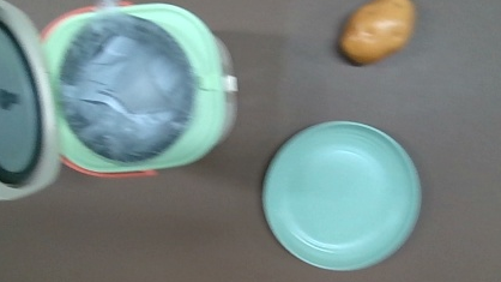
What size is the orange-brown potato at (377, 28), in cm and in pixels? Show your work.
Real size ≈ 9.7 cm
Opposite edges: (338, 49), (415, 10)
Apparent size = √((415 − 338)² + (49 − 10)²) = 86 px
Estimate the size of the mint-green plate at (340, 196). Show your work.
Real size ≈ 20.6 cm
Opposite edges: (261, 196), (421, 196)
Apparent size = 421 − 261 = 160 px
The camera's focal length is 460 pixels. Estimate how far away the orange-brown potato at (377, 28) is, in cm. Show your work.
Depth = focal length × real size ÷ apparent size = 460 × 9.7 ÷ 86 = 51.9 cm
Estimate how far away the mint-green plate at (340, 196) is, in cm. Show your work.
Depth = focal length × real size ÷ apparent size = 460 × 20.6 ÷ 160 = 59.2 cm
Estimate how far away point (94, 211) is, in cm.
67.1
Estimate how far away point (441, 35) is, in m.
0.573
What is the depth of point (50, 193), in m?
0.674
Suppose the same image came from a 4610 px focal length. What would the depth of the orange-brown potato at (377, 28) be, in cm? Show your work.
Depth = focal length × real size ÷ apparent size = 4610 × 9.7 ÷ 86 = 520.0 cm
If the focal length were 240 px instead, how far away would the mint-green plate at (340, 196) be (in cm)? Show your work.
Depth = focal length × real size ÷ apparent size = 240 × 20.6 ÷ 160 = 30.9 cm
